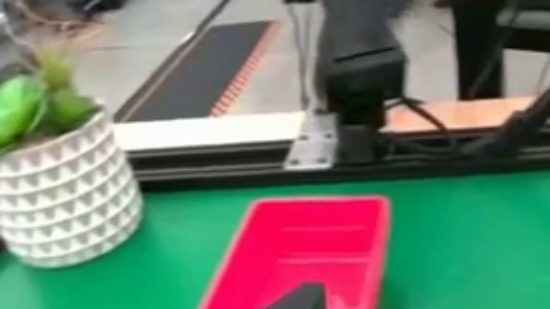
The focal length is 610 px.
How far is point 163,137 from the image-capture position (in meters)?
0.816

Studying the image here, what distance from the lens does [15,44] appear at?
4.546 metres

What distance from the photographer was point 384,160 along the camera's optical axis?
634mm

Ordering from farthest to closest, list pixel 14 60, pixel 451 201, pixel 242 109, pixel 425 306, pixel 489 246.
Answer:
pixel 14 60 > pixel 242 109 > pixel 451 201 > pixel 489 246 > pixel 425 306

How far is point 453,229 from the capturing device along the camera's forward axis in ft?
1.739

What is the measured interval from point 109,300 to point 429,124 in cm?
37.6

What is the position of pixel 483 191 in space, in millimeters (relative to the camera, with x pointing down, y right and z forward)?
(36, 205, 571)

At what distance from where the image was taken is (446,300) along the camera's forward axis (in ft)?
1.500

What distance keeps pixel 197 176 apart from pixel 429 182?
0.831ft

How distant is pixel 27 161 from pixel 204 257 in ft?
0.553

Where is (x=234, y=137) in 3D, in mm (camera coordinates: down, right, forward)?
(-19, -46, 775)

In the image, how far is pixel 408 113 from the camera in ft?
2.317

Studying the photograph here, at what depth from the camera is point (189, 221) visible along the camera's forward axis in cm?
63.6

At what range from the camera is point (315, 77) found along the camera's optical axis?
0.615m

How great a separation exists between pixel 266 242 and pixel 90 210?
0.187 m

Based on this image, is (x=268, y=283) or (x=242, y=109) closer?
(x=268, y=283)

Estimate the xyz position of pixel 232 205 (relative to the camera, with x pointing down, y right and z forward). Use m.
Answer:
(0.054, -0.041, 0.647)

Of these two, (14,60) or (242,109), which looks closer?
(242,109)

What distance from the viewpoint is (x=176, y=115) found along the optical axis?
3.085 m

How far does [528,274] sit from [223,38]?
3.639 m

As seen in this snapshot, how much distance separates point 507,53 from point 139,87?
9.457ft

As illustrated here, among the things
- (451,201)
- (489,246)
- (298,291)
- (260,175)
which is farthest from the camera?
(260,175)

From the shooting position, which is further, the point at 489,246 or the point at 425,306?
the point at 489,246
